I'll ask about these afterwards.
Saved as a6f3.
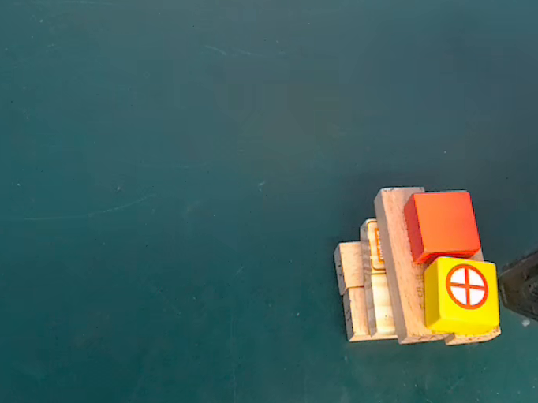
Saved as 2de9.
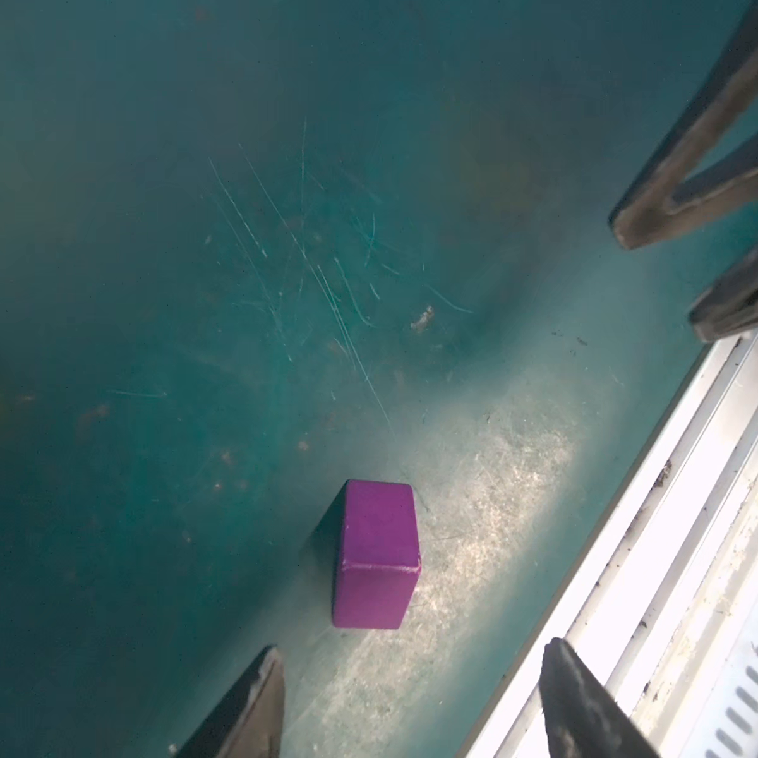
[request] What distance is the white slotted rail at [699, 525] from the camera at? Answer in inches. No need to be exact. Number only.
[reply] 9
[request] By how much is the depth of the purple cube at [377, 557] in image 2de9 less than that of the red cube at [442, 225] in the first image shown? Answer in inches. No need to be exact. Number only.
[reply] 4
